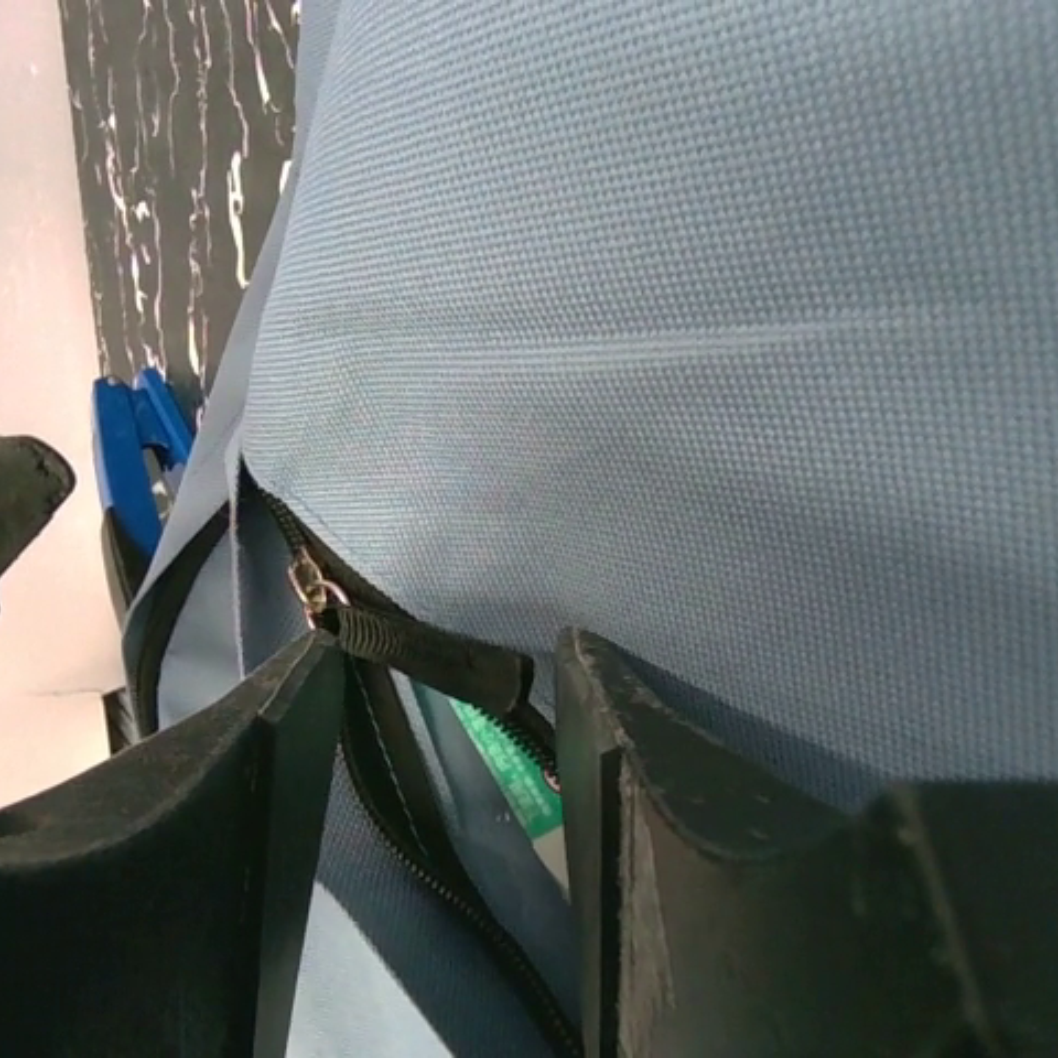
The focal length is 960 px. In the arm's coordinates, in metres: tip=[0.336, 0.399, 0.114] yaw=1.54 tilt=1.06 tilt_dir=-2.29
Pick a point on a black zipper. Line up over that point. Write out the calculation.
Black zipper: pixel (461, 666)
Going straight down, the gripper lands at: (473, 642)
Offset right in the picture ~ -0.004 m
Offset up in the picture ~ -0.005 m
Picture right, in the arm's axes = (cos(yaw), sin(yaw)) = (cos(1.54), sin(1.54)) = (0.031, 1.000)
Picture up, in the arm's axes = (-sin(yaw), cos(yaw)) = (-1.000, 0.031)
Move = offset right * picture right + offset up * picture up = -0.004 * (0.031, 1.000) + (-0.005) * (-1.000, 0.031) = (0.005, -0.004) m
Target = tip + move = (0.336, 0.399) + (0.005, -0.004) = (0.341, 0.395) m
Length of the move = sqrt(0.005**2 + (-0.004)**2) = 0.006 m
Already lined up (within 0.02 m)? 0.006 < 0.02, so yes
